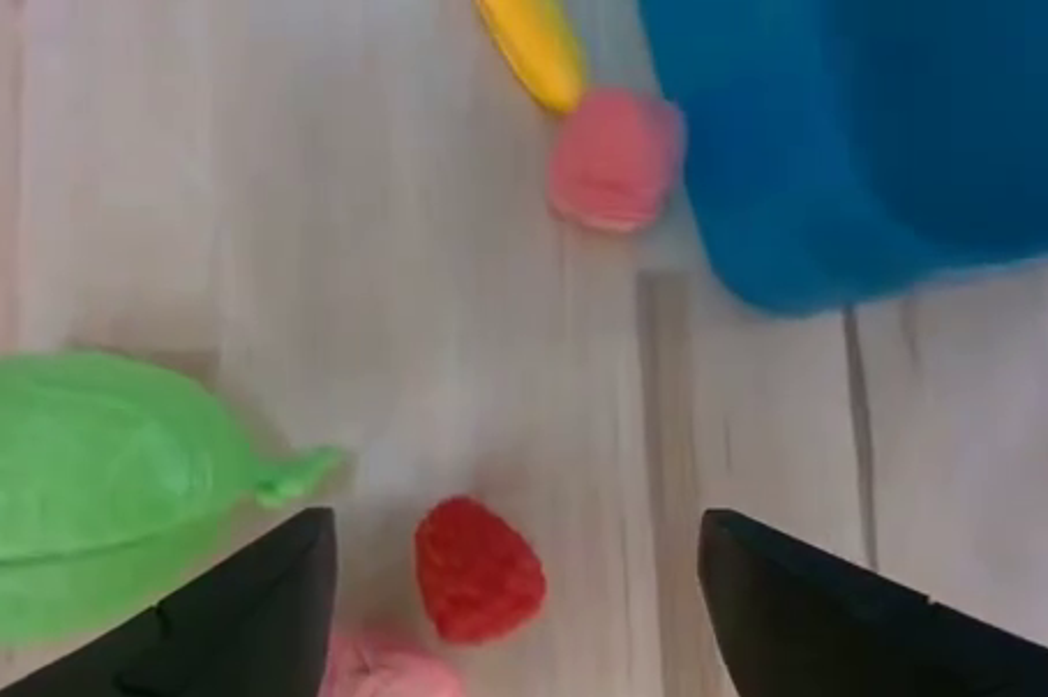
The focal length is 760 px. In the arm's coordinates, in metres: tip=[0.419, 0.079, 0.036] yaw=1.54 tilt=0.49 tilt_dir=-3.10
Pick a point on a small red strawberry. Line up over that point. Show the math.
Small red strawberry: at (476, 568)
Spot straight below the gripper: (531, 534)
Offset right in the image ≈ -0.010 m
Offset up in the image ≈ -0.006 m
Image right, in the arm's axes = (cos(yaw), sin(yaw)) = (cos(1.54), sin(1.54)) = (0.031, 1.000)
Image up, in the arm's axes = (-sin(yaw), cos(yaw)) = (-1.000, 0.031)
Move = offset right × image right + offset up × image up = -0.010 × (0.031, 1.000) + (-0.006) × (-1.000, 0.031) = (0.006, -0.010) m
Target = tip + move = (0.419, 0.079) + (0.006, -0.010) = (0.425, 0.069) m
Distance to move = √(0.006² + (-0.010)²) = 0.012 m
Lined up already (within 0.02 m)? 0.012 < 0.02, so yes
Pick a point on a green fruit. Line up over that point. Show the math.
Green fruit: at (35, 490)
Spot straight below the gripper: (531, 534)
Offset right in the image ≈ -0.073 m
Offset up in the image ≈ 0.006 m
Image right, in the arm's axes = (cos(yaw), sin(yaw)) = (cos(1.54), sin(1.54)) = (0.031, 1.000)
Image up, in the arm's axes = (-sin(yaw), cos(yaw)) = (-1.000, 0.031)
Move = offset right × image right + offset up × image up = -0.073 × (0.031, 1.000) + 0.006 × (-1.000, 0.031) = (-0.008, -0.073) m
Target = tip + move = (0.419, 0.079) + (-0.008, -0.073) = (0.411, 0.006) m
Distance to move = √((-0.008)² + (-0.073)²) = 0.073 m
Lined up already (within 0.02 m)? 0.073 ≥ 0.02, so no
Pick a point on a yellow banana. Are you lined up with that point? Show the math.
Yellow banana: at (534, 49)
Spot straight below the gripper: (531, 534)
Offset right in the image ≈ 0.001 m
Offset up in the image ≈ 0.098 m
Image right, in the arm's axes = (cos(yaw), sin(yaw)) = (cos(1.54), sin(1.54)) = (0.031, 1.000)
Image up, in the arm's axes = (-sin(yaw), cos(yaw)) = (-1.000, 0.031)
Move = offset right × image right + offset up × image up = 0.001 × (0.031, 1.000) + 0.098 × (-1.000, 0.031) = (-0.098, 0.004) m
Target = tip + move = (0.419, 0.079) + (-0.098, 0.004) = (0.321, 0.083) m
Distance to move = √((-0.098)² + 0.004²) = 0.098 m
Lined up (within 0.02 m)? 0.098 ≥ 0.02, so no
